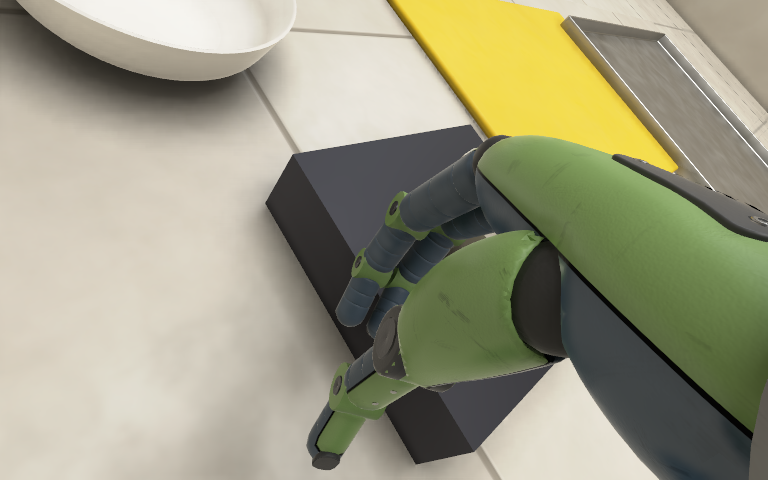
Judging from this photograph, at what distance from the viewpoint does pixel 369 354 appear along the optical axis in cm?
13.8

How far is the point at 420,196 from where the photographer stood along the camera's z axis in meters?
0.158

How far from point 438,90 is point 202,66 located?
277 millimetres

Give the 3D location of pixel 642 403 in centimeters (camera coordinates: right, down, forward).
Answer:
(3.4, 2.1, 5.6)

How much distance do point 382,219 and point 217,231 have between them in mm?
96

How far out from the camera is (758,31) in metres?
2.244

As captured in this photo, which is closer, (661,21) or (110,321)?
(110,321)

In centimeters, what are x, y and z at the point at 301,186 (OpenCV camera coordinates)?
(-4.7, -3.0, 24.6)

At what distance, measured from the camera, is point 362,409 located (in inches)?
5.95

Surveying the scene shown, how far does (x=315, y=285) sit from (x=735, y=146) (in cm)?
129.1

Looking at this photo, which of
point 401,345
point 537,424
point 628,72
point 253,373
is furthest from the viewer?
point 628,72

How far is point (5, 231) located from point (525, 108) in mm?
508

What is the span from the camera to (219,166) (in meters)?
0.275

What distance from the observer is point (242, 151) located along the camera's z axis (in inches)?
11.43

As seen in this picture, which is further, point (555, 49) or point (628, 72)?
point (628, 72)

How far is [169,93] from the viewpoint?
0.283 metres

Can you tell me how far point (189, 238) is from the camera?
0.791 feet

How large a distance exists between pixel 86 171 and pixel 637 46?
1.266m

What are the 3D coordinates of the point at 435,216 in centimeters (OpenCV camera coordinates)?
(1.9, -0.8, 15.7)

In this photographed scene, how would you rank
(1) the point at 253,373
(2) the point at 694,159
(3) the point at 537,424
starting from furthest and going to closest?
(2) the point at 694,159
(3) the point at 537,424
(1) the point at 253,373

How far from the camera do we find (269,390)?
0.730 feet

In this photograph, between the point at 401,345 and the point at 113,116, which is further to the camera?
the point at 113,116

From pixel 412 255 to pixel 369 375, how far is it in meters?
0.073
